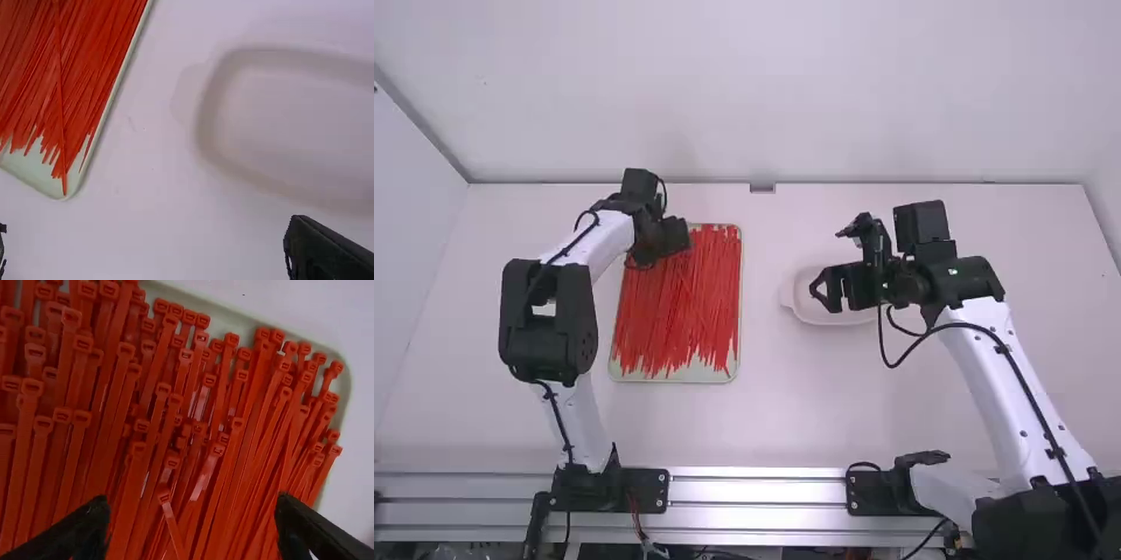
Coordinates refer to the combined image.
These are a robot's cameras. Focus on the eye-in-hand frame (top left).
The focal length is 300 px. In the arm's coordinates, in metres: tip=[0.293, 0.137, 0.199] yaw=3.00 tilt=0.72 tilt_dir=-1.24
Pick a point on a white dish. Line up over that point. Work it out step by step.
White dish: pixel (295, 129)
Spot straight below the gripper: (230, 194)
Error right in the image ~ 0.067 m
Error up in the image ~ 0.063 m
Image right, in the arm's axes = (cos(yaw), sin(yaw)) = (cos(3.00), sin(3.00)) = (-0.990, 0.141)
Image up, in the arm's axes = (-sin(yaw), cos(yaw)) = (-0.141, -0.990)
Move = error right * image right + error up * image up = 0.067 * (-0.990, 0.141) + 0.063 * (-0.141, -0.990) = (-0.075, -0.053) m
Target = tip + move = (0.293, 0.137) + (-0.075, -0.053) = (0.218, 0.084) m
Length of the move = sqrt((-0.075)**2 + (-0.053)**2) = 0.092 m
Lined up to begin with (within 0.02 m)? 0.092 >= 0.02, so no
